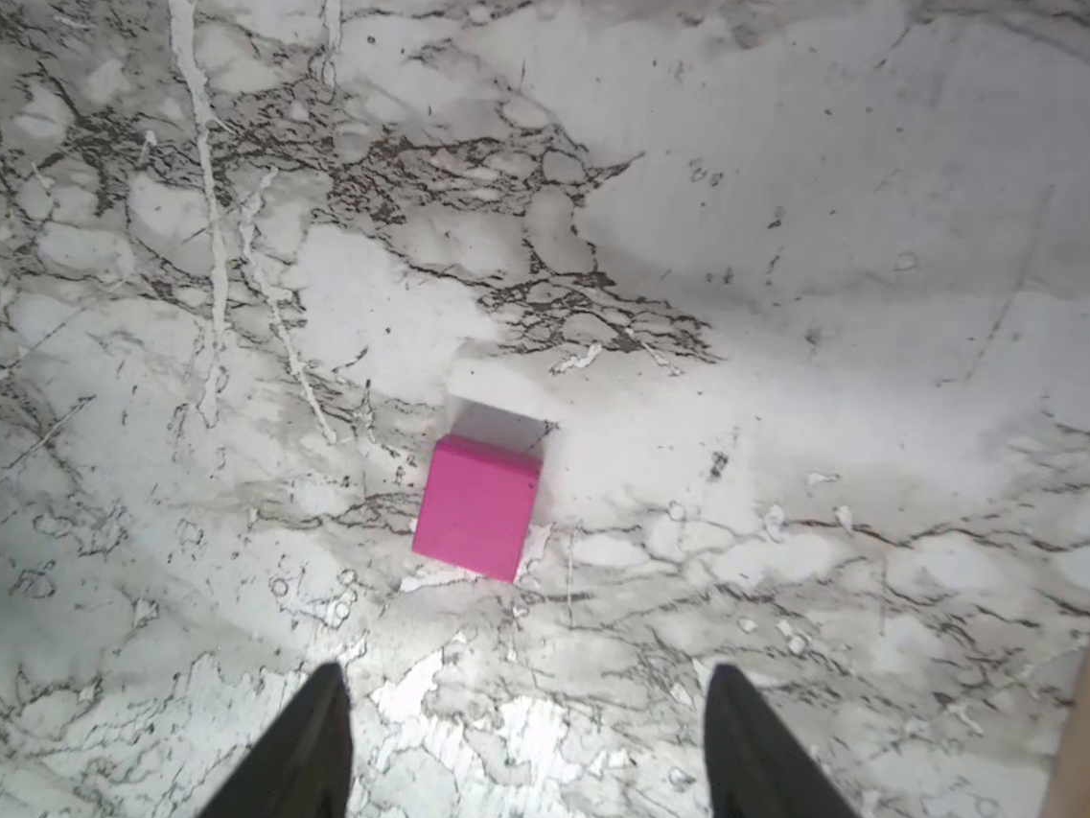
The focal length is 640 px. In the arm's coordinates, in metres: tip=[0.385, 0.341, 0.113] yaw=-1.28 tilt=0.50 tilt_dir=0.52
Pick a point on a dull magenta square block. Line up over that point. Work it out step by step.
Dull magenta square block: pixel (485, 481)
Going straight down, the gripper lands at: (564, 529)
Error right in the image ≈ -0.020 m
Error up in the image ≈ 0.016 m
Image right, in the arm's axes = (cos(yaw), sin(yaw)) = (cos(-1.28), sin(-1.28)) = (0.287, -0.958)
Image up, in the arm's axes = (-sin(yaw), cos(yaw)) = (0.958, 0.287)
Move = error right · image right + error up · image up = -0.020 · (0.287, -0.958) + 0.016 · (0.958, 0.287) = (0.010, 0.024) m
Goal = tip + move = (0.385, 0.341) + (0.010, 0.024) = (0.395, 0.365) m
Length of the move = √(0.010² + 0.024²) = 0.026 m
Lined up before moving (within 0.02 m)? 0.026 ≥ 0.02, so no
